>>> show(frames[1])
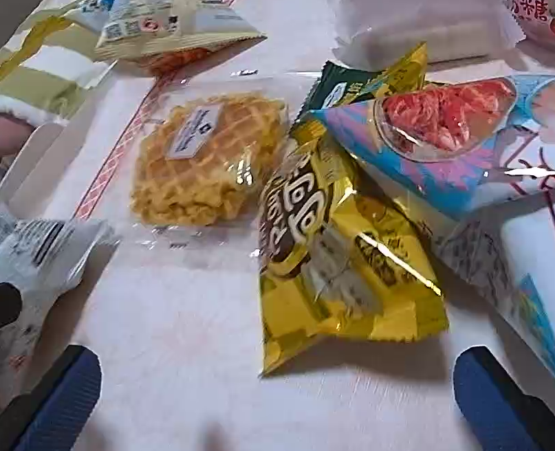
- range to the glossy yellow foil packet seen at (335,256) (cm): 12.6
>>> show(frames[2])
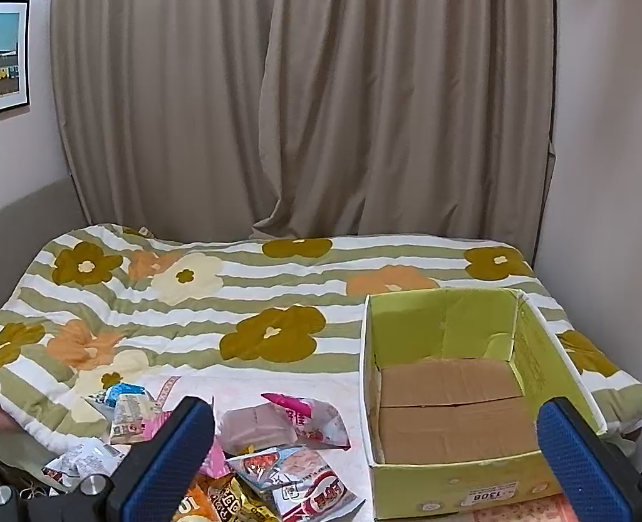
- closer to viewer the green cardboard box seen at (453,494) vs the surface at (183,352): green cardboard box seen at (453,494)
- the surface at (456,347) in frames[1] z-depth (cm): 13.7
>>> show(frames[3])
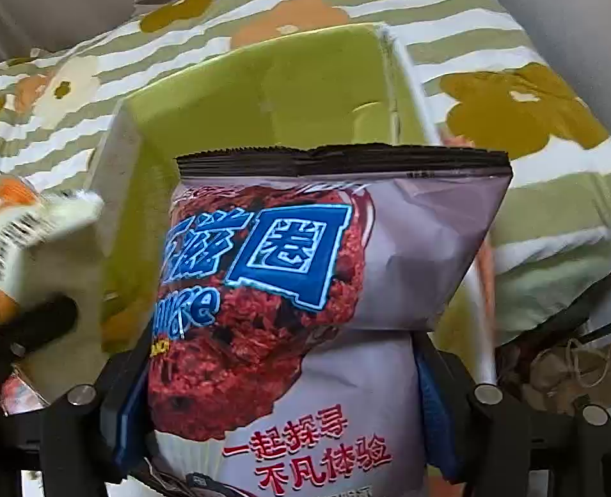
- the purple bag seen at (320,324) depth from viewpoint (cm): 8.4
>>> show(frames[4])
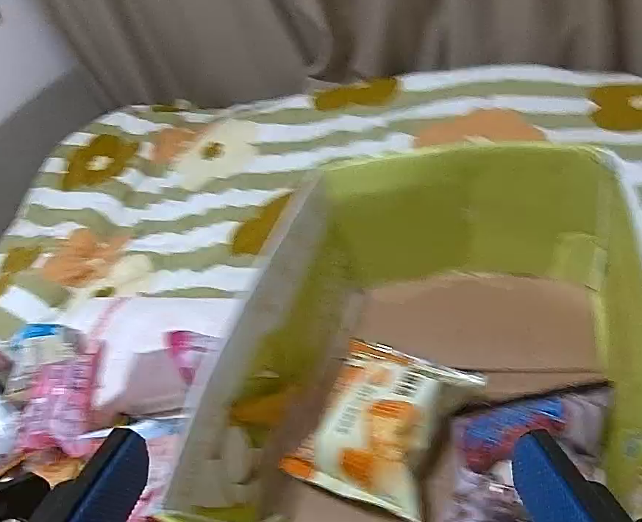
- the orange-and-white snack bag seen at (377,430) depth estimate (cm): 25.9
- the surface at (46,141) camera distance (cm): 140.1
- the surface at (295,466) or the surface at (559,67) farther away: surface at (559,67)
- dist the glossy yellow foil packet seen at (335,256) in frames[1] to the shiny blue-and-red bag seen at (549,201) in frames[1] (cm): 6.4
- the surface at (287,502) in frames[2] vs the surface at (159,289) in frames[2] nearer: surface at (287,502) in frames[2]
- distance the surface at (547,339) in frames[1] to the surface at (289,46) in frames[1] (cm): 24.1
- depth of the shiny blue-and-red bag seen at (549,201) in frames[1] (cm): 8.5
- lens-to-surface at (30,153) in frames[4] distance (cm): 134.6
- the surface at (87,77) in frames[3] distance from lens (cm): 94.9
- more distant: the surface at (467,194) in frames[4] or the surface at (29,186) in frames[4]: surface at (29,186) in frames[4]
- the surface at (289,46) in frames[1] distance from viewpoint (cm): 26.4
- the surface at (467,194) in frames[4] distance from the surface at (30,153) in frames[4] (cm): 156.3
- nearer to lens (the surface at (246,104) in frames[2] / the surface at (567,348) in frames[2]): surface at (567,348) in frames[2]
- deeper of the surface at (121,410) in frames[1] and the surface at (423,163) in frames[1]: surface at (121,410) in frames[1]
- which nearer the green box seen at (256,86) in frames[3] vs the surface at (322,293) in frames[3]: surface at (322,293) in frames[3]
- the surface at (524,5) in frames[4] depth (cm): 103.5
